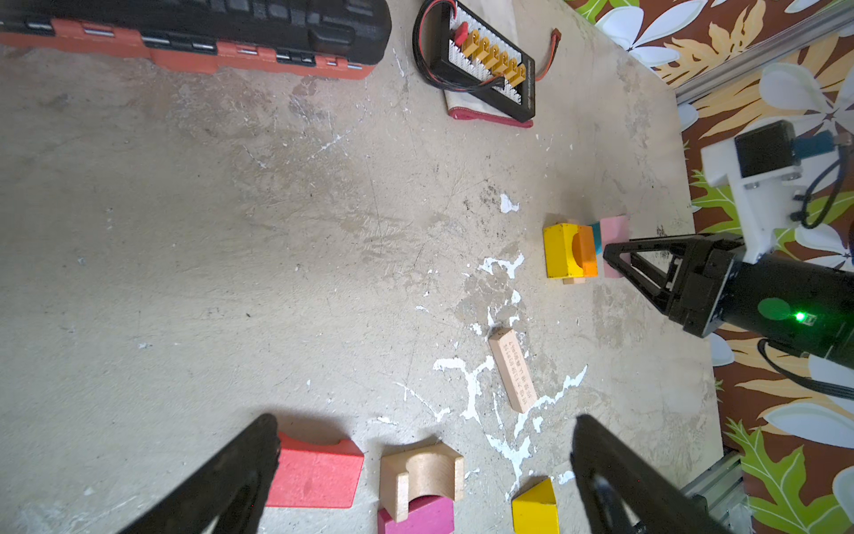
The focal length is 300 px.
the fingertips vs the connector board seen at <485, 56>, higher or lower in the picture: lower
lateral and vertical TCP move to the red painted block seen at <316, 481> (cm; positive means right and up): -6.5, -10.6
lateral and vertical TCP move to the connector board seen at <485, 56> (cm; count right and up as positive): +6.5, +12.7
